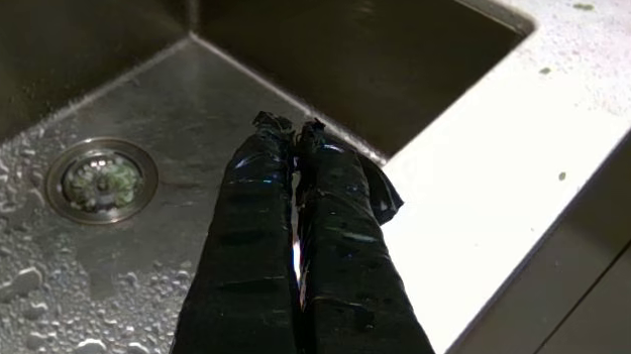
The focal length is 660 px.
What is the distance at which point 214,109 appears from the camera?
741 mm

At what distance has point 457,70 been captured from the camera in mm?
611

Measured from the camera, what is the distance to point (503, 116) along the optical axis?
0.47 metres

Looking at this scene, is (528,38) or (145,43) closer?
(528,38)

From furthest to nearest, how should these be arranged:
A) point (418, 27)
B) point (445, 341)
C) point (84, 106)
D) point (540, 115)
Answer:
point (84, 106) → point (418, 27) → point (540, 115) → point (445, 341)

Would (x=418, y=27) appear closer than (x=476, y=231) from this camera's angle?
No

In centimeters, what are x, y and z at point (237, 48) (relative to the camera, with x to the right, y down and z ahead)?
(-9.3, -15.1, 78.5)

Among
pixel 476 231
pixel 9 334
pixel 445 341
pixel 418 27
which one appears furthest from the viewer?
pixel 418 27

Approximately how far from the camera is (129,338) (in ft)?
1.80

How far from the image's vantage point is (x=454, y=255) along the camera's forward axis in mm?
384

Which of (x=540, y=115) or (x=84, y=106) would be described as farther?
(x=84, y=106)

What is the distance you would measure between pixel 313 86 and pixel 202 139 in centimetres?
13.6

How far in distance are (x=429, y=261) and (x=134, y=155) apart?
40.2cm

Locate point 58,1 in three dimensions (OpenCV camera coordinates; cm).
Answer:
(-25.4, -17.4, 62.9)

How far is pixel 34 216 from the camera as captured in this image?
613 mm

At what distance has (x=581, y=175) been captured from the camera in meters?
0.44

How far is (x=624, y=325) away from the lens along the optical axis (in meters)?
0.67

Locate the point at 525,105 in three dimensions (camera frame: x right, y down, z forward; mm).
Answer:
(143, -48, 478)

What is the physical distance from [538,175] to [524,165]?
0.01 metres

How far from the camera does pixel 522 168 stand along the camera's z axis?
17.22 inches

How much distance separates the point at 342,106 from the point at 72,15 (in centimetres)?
29.9

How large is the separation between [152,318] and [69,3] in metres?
0.33

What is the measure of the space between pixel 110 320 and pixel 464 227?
1.064 ft
